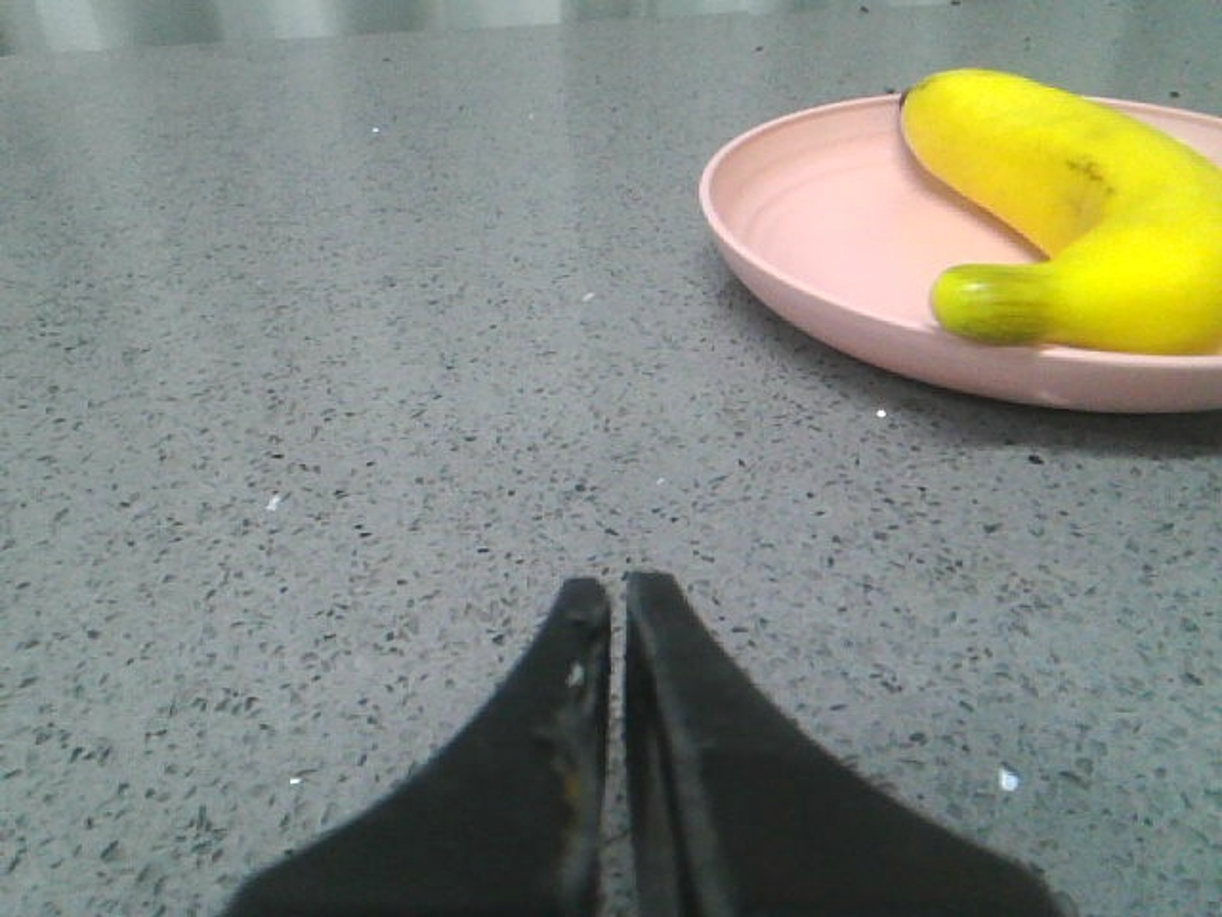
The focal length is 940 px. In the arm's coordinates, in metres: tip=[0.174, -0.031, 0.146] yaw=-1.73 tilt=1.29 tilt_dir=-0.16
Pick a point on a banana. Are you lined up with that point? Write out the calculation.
Banana: pixel (1104, 191)
Where the gripper would land if lowered straight down: (599, 864)
Offset right in the image ≈ 0.127 m
Offset up in the image ≈ 0.157 m
Image right, in the arm's axes = (cos(yaw), sin(yaw)) = (cos(-1.73), sin(-1.73)) = (-0.159, -0.987)
Image up, in the arm's axes = (-sin(yaw), cos(yaw)) = (0.987, -0.159)
Move = offset right * image right + offset up * image up = 0.127 * (-0.159, -0.987) + 0.157 * (0.987, -0.159) = (0.135, -0.150) m
New position = tip + move = (0.174, -0.031) + (0.135, -0.150) = (0.309, -0.181) m
Length of the move = sqrt(0.135^2 + (-0.150)^2) = 0.202 m
Lined up (within 0.02 m)? 0.202 >= 0.02, so no
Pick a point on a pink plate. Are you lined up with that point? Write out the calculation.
Pink plate: pixel (829, 220)
Where the gripper would land if lowered straight down: (599, 864)
Offset right in the image ≈ 0.076 m
Offset up in the image ≈ 0.226 m
Image right, in the arm's axes = (cos(yaw), sin(yaw)) = (cos(-1.73), sin(-1.73)) = (-0.159, -0.987)
Image up, in the arm's axes = (-sin(yaw), cos(yaw)) = (0.987, -0.159)
Move = offset right * image right + offset up * image up = 0.076 * (-0.159, -0.987) + 0.226 * (0.987, -0.159) = (0.211, -0.111) m
New position = tip + move = (0.174, -0.031) + (0.211, -0.111) = (0.385, -0.142) m
Length of the move = sqrt(0.211^2 + (-0.111)^2) = 0.238 m
Lined up (within 0.02 m)? 0.238 >= 0.02, so no
